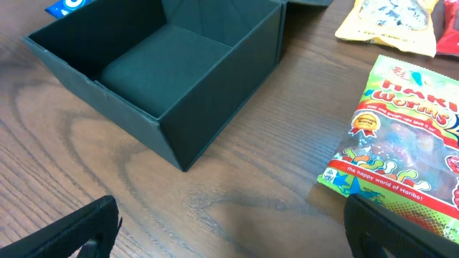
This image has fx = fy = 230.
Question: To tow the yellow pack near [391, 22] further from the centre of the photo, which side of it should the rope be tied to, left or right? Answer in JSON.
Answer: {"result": "right"}

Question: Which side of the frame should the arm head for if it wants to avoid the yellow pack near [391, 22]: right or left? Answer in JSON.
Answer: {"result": "left"}

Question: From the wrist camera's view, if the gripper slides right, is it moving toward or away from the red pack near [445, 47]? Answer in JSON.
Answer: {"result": "toward"}

